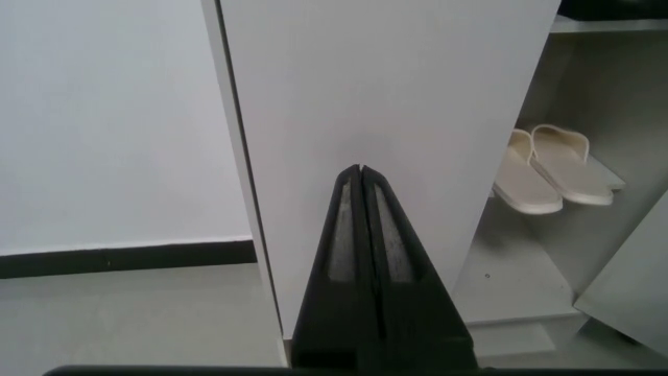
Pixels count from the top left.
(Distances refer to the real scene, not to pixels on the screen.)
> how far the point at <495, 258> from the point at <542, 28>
The distance is about 42.1 cm.
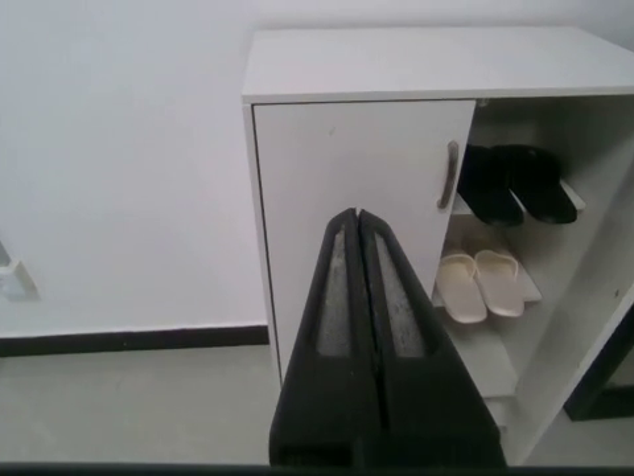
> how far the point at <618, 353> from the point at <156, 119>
The distance is about 85.0 cm.
